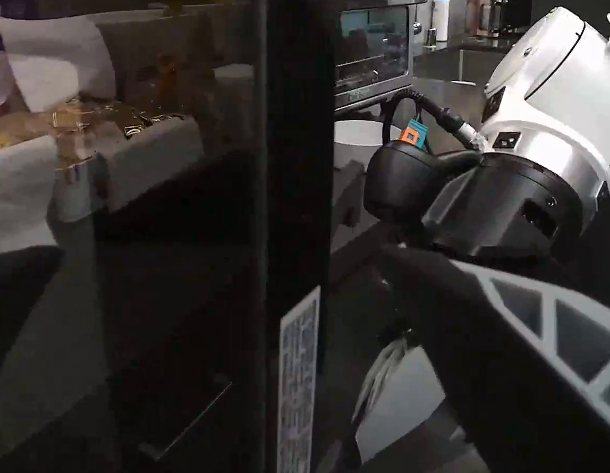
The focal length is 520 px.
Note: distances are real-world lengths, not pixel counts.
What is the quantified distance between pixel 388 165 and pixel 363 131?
53.7 centimetres

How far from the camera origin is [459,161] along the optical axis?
0.963ft

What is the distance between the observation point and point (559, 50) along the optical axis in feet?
0.999

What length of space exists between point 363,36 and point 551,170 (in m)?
0.629

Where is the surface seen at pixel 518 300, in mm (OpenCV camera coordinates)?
(35, 11, 91)

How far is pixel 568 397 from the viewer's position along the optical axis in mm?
73

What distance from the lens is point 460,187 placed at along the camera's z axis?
28.7 cm

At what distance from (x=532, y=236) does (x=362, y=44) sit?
657 mm

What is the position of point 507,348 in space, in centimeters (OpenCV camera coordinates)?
(3.1, 1.7, 8.4)

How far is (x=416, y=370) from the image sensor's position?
260 mm

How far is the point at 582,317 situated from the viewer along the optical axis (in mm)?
84

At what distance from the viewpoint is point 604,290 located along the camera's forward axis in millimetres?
993

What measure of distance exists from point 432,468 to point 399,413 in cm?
114.1

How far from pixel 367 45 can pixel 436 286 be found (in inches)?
32.61

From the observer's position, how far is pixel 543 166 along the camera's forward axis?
0.924 ft

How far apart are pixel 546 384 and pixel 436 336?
0.090ft

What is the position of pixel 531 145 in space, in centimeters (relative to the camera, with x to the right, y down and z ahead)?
(12.4, -4.7, 28.7)

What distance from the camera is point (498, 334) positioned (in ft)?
0.281
